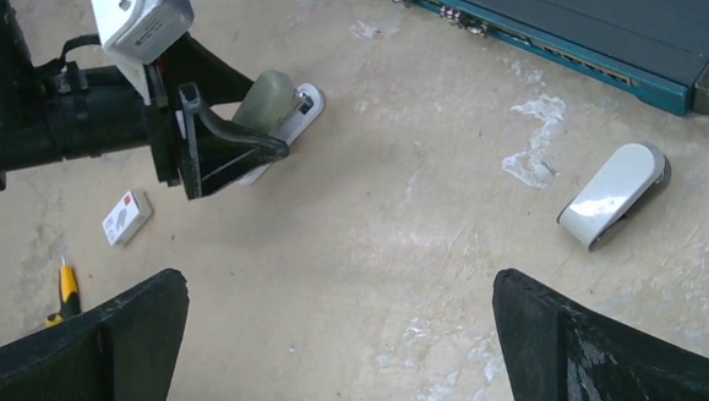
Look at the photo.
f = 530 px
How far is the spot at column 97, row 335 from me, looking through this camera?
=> ~9.5 centimeters
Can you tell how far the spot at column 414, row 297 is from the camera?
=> ~37.2 centimeters
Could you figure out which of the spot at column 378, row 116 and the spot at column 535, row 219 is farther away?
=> the spot at column 378, row 116
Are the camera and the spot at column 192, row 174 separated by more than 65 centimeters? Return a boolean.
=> false
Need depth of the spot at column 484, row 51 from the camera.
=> ~37.1 centimeters
